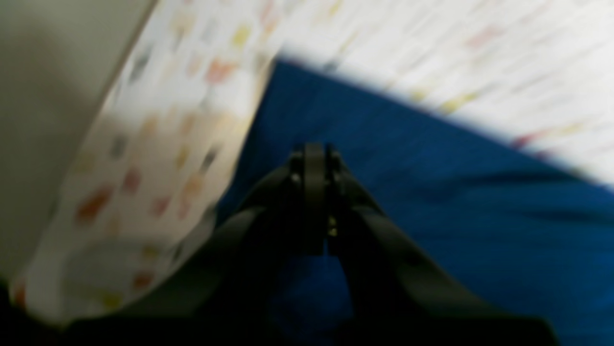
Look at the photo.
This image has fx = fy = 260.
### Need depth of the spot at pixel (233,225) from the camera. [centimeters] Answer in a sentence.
The z-distance from the camera to the spot at pixel (233,225) is 7.3 centimeters.

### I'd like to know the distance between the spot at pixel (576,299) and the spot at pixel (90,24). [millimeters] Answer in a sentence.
The real-world distance between the spot at pixel (576,299) and the spot at pixel (90,24) is approximately 348 millimeters.

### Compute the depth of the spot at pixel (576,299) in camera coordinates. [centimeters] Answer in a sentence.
The camera sees the spot at pixel (576,299) at a depth of 15.8 centimeters.

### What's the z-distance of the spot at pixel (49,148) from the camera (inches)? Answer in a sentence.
From the viewpoint of this photo, the spot at pixel (49,148) is 5.8 inches away.

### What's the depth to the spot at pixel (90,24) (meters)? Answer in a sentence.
Looking through the camera, the spot at pixel (90,24) is about 0.161 meters away.

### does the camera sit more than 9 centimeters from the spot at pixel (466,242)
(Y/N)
Y

